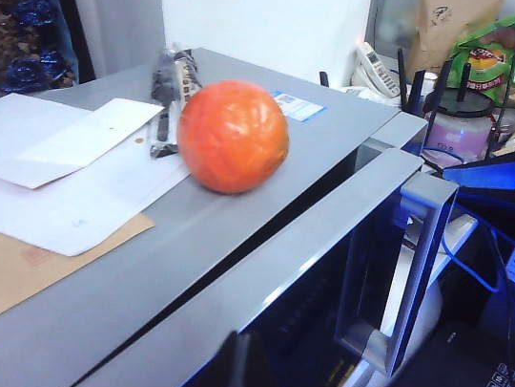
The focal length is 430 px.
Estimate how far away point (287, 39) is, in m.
0.866
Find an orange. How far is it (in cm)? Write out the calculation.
Position in the image: (232, 125)
Edges: (192, 175), (271, 96)
Size in the image = sqrt((271 - 192)^2 + (175 - 96)^2) = 112 px
Real size: about 7.5 cm
Depth = focal length * real size / size in the image = 430 * 7.5 / 112 = 28.8 cm
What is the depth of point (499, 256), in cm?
73.3
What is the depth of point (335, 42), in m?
1.004
